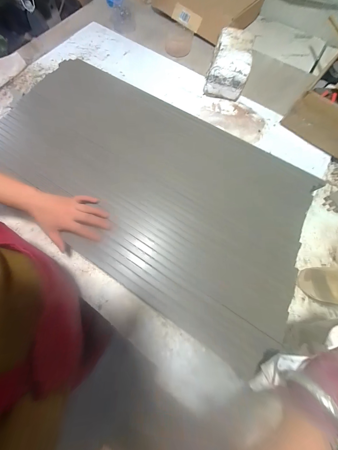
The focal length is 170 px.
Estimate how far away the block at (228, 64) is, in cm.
60.2
